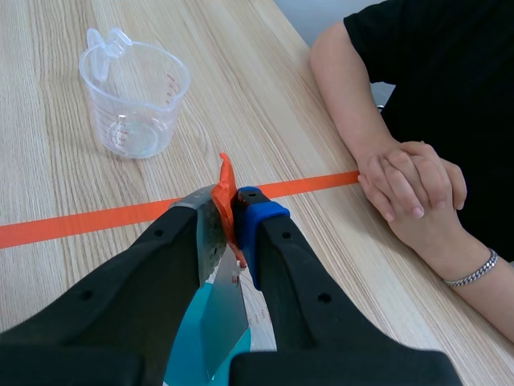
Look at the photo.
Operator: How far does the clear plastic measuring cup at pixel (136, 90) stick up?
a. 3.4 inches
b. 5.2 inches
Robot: a
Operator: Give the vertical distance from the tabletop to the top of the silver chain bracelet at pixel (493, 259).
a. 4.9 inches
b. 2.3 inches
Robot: b
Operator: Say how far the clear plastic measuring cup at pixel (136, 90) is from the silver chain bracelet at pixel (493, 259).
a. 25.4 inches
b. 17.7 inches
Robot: b
